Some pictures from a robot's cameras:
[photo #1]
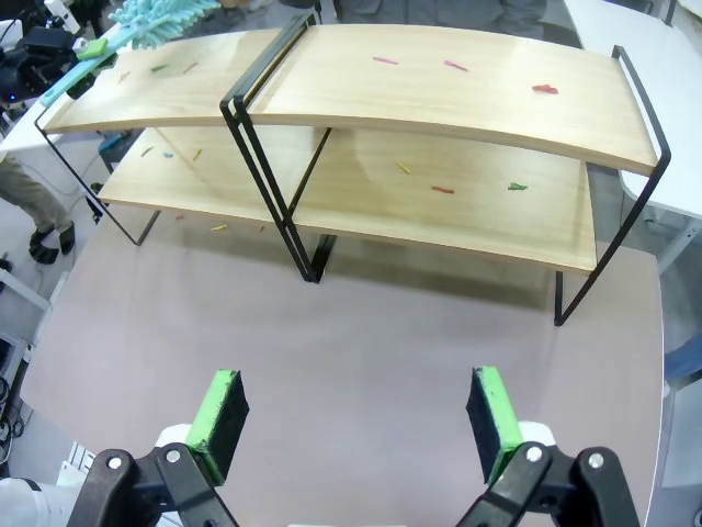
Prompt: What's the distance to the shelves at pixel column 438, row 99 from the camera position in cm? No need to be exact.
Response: 33

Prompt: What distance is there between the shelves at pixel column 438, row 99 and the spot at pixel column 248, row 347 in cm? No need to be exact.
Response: 46

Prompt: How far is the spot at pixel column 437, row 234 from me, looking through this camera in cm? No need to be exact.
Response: 47

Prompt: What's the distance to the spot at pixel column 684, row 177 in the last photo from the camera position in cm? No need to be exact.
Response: 63

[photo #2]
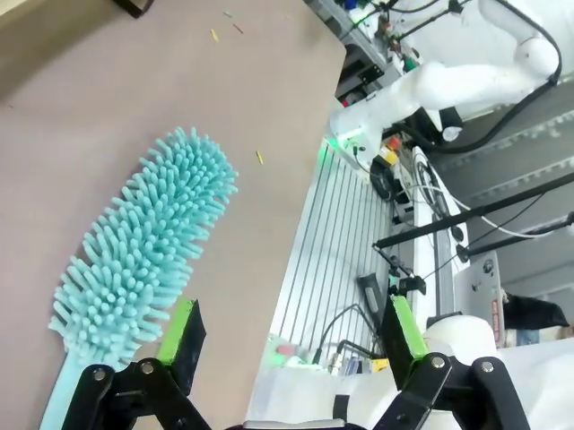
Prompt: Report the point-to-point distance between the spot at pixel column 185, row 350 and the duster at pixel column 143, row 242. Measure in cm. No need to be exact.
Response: 24

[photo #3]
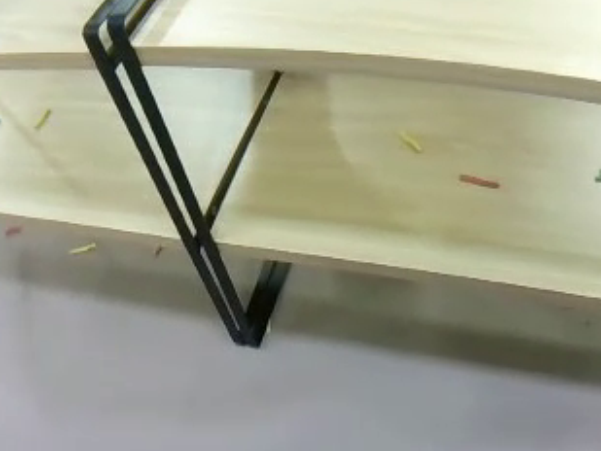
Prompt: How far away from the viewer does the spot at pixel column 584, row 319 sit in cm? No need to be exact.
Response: 60

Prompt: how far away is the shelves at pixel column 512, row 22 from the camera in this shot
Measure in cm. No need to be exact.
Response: 34

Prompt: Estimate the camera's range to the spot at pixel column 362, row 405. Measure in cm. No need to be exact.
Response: 59

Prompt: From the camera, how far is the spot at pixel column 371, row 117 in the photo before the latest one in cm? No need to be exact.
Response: 91

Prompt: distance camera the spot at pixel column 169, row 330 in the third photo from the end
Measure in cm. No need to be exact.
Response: 65

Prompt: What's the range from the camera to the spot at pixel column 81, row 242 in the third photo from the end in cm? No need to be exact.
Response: 200

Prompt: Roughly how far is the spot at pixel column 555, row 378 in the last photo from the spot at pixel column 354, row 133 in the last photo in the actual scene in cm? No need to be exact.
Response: 27

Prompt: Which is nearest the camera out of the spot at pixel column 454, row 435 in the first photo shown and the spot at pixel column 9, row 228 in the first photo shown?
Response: spot at pixel column 454, row 435 in the first photo shown

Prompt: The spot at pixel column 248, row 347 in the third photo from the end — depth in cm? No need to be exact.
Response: 61

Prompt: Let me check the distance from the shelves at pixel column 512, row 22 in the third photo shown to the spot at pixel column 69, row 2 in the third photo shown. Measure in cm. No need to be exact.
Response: 28

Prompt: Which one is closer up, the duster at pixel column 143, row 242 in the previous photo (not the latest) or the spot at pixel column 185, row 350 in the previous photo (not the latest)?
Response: spot at pixel column 185, row 350 in the previous photo (not the latest)

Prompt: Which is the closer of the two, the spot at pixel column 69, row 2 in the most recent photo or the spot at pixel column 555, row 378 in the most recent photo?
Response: spot at pixel column 69, row 2 in the most recent photo

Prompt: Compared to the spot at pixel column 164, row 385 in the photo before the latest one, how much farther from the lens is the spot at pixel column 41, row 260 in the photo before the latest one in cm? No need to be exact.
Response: 17

